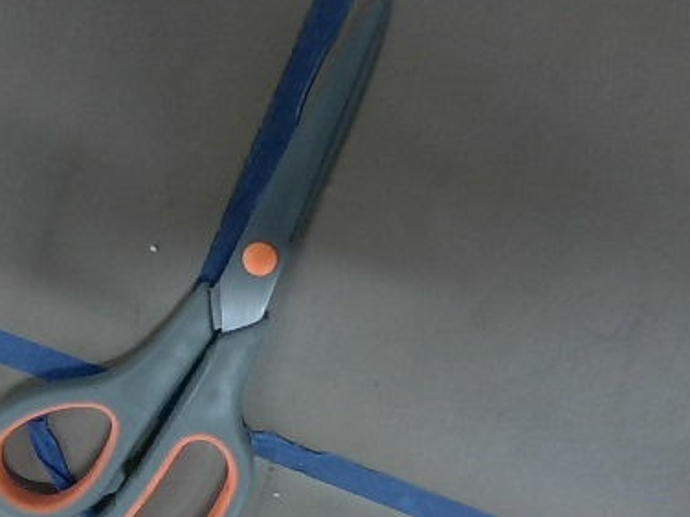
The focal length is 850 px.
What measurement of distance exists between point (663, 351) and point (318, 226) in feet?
0.345

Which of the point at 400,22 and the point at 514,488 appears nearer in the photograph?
the point at 400,22

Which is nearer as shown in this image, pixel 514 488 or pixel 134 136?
pixel 134 136

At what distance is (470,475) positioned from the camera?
9.80 inches

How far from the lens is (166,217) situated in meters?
0.226

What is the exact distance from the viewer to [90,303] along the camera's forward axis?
22.8cm

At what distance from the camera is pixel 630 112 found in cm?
23.2

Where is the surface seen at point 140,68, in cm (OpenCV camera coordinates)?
(-5.3, -4.9, 21.8)

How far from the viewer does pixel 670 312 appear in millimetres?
244

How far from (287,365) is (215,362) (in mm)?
20

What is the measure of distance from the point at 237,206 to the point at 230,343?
38mm

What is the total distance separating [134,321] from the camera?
23.0cm

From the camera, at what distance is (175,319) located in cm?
23.1

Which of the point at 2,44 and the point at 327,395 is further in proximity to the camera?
the point at 327,395

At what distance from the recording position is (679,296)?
24.3 cm

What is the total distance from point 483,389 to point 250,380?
2.63 inches

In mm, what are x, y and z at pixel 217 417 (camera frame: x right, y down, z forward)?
(-36, 45, 236)

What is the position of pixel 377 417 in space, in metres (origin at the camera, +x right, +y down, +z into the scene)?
(0.009, 0.046, 0.243)

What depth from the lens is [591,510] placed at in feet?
0.835

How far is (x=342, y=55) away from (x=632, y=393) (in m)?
0.127

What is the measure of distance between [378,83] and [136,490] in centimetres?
13.2
